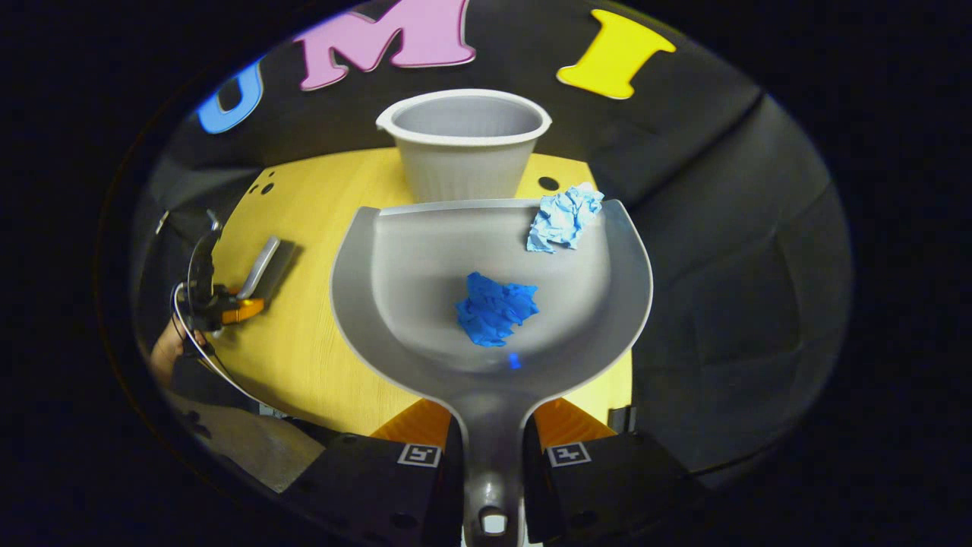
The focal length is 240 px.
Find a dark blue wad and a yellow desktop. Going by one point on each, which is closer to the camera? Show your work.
Dark blue wad: at (496, 308), depth ≈ 15.6 cm
Yellow desktop: at (304, 334), depth ≈ 30.5 cm
Comparison: 15.6 < 30.5
Answer: dark blue wad
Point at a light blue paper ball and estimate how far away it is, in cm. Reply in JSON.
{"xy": [563, 218], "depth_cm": 16.9}
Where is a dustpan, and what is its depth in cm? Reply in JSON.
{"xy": [426, 267], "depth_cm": 17.1}
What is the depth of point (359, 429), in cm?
25.6
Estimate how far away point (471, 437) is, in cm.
8.9
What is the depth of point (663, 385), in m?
0.529
